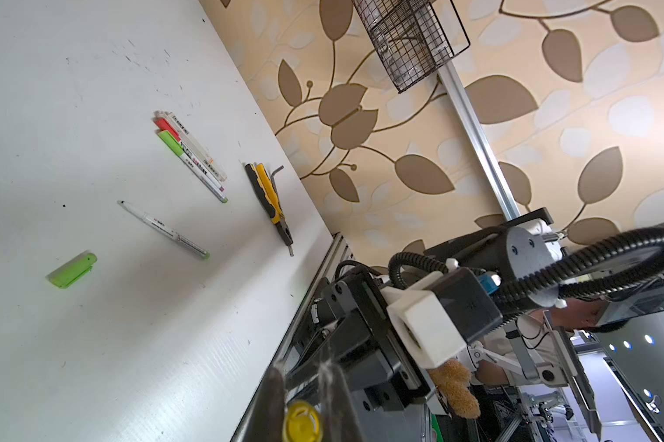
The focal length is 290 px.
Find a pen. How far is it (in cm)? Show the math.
Position in the image: (127, 205)
Endpoints: (118, 202), (209, 256)
Size in pixels = sqrt((209 - 118)^2 + (256 - 202)^2) = 106 px
Physical size ≈ 13.3 cm
Distance = focal length * physical size / size in pixels = 290 * 13.3 / 106 = 36.4 cm
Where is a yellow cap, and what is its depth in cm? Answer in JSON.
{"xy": [302, 426], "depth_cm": 8.3}
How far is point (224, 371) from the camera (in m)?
0.384
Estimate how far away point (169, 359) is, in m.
0.333
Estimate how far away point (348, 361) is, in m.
0.214
